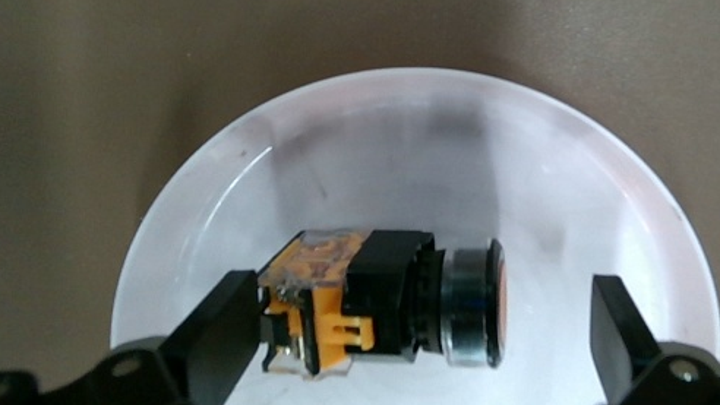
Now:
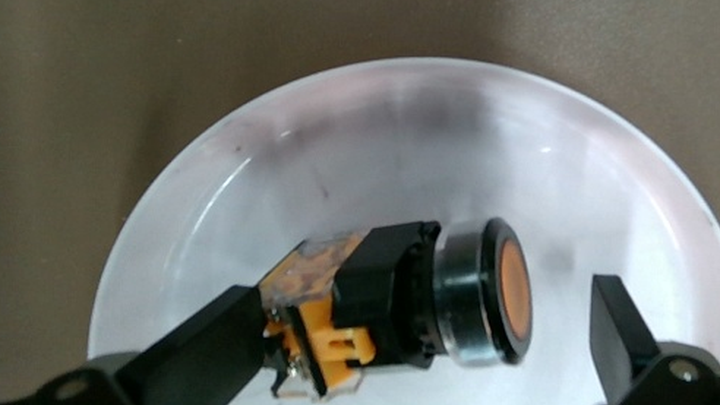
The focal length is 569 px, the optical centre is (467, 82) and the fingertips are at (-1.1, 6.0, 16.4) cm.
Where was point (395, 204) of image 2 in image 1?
[388, 204]
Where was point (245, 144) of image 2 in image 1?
[249, 148]
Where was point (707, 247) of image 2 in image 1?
[679, 242]
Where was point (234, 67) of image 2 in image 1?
[241, 77]
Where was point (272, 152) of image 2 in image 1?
[275, 156]
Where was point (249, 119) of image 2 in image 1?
[254, 124]
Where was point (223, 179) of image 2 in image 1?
[230, 180]
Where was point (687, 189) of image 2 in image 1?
[657, 187]
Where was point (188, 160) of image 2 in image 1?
[198, 163]
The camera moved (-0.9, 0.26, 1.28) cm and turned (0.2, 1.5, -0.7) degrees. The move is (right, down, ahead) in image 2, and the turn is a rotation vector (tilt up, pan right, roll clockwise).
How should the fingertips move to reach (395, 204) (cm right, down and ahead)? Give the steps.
In image 1: (388, 204)
Lens distortion: small
With the camera's turn undone = (388, 204) rotated by (-0.2, -1.5, 0.7) degrees = (371, 206)
Parallax in x = 371 - 395 = -24 px
Pixels from centre = 371 - 467 = -96 px
Depth = (focal length * move right - pixels from centre * move ahead) / parallax = (569 * (-0.9) - (-96) * 1.28) / (-24) = (-512.1 - (-122.88)) / (-24) = -389.22 / (-24) = 16.2 cm
Right of the camera = (x - centre x) * depth / focal length = (395 - 467) * 16.2 / 569 = -2.0 cm
Down from the camera = (y - centre y) * depth / focal length = (204 - 82) * 16.2 / 569 = 3.5 cm
Offset = (right, down, depth) - fingertips = (-2.0, 3.5, 16.2) - (-1.1, 6.0, 16.4) = (-0.9, -2.5, -0.2) cm
Would closing now pinch that exact spot? no
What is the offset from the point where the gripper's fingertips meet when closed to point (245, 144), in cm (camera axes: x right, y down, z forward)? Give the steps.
In image 1: (249, 148)
Lens distortion: small
With the camera's turn undone = (249, 148) rotated by (-0.2, -1.5, 0.7) degrees = (231, 148)
Parallax in x = 231 - 245 = -14 px
Pixels from centre = 231 - 467 = -236 px
Depth = (focal length * move right - pixels from centre * move ahead) / parallax = (569 * (-0.9) - (-236) * 1.28) / (-14) = (-512.1 - (-302.08)) / (-14) = -210.02 / (-14) = 15.0 cm
Right of the camera = (x - centre x) * depth / focal length = (245 - 467) * 15.0 / 569 = -5.9 cm
Down from the camera = (y - centre y) * depth / focal length = (144 - 82) * 15.0 / 569 = 1.6 cm
Offset = (right, down, depth) - fingertips = (-5.9, 1.6, 15.0) - (-1.1, 6.0, 16.4) = (-4.8, -4.4, -1.4) cm
Would closing now pinch that exact spot? no
